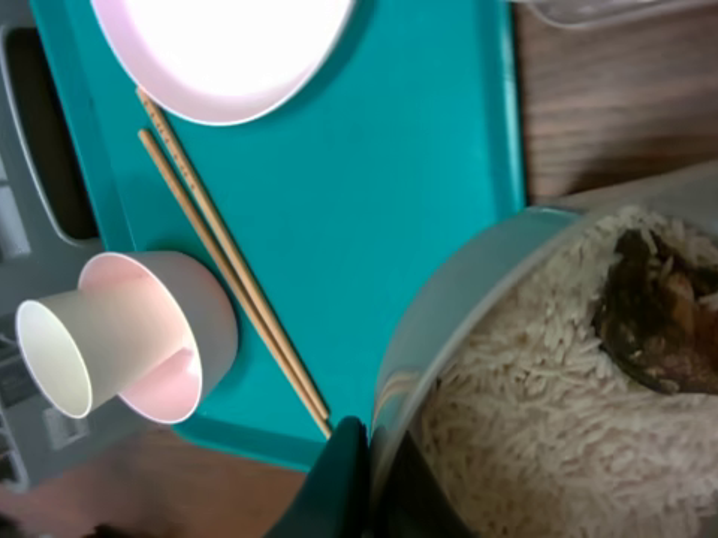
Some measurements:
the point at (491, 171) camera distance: 0.219 metres
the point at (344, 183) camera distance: 0.259 metres
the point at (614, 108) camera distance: 0.191 metres
